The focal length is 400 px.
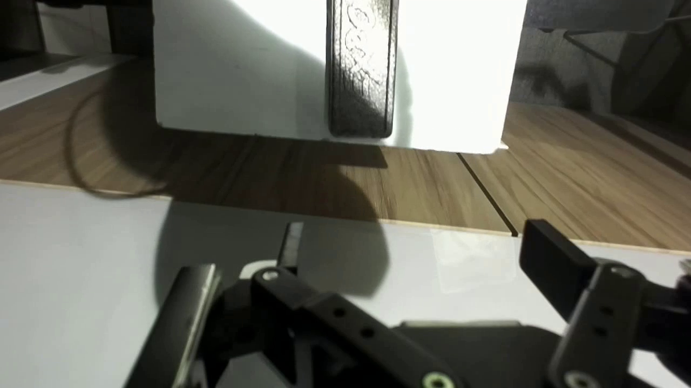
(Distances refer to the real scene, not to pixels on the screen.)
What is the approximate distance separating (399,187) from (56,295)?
47.6 centimetres

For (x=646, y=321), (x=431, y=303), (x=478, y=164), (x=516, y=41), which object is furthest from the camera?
(x=478, y=164)

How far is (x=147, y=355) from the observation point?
0.08 meters

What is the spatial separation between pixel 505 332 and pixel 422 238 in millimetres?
450

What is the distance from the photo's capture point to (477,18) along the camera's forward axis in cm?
31.3

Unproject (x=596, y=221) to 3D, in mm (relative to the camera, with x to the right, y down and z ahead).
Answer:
(412, 44, 650)

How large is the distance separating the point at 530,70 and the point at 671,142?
1.472ft

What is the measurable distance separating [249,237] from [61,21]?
1.26 meters

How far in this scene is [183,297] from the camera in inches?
4.01

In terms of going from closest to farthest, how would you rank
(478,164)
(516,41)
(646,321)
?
(646,321) → (516,41) → (478,164)

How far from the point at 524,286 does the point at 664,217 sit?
41.5 centimetres

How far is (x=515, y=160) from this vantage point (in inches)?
33.58

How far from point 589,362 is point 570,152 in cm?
100.8

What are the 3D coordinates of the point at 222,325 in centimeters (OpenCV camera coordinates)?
(-3.4, 3.7, 11.1)

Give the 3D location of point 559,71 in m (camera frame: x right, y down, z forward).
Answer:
(0.704, -0.407, 1.306)

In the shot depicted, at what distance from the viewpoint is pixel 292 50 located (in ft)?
1.06

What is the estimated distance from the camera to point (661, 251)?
0.59 meters

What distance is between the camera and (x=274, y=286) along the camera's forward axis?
0.11 meters

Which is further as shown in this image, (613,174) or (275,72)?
(613,174)

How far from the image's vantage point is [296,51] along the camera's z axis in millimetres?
324

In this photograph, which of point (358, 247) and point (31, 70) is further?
point (31, 70)

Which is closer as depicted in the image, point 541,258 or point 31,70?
point 541,258

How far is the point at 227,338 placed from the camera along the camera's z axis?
113 millimetres
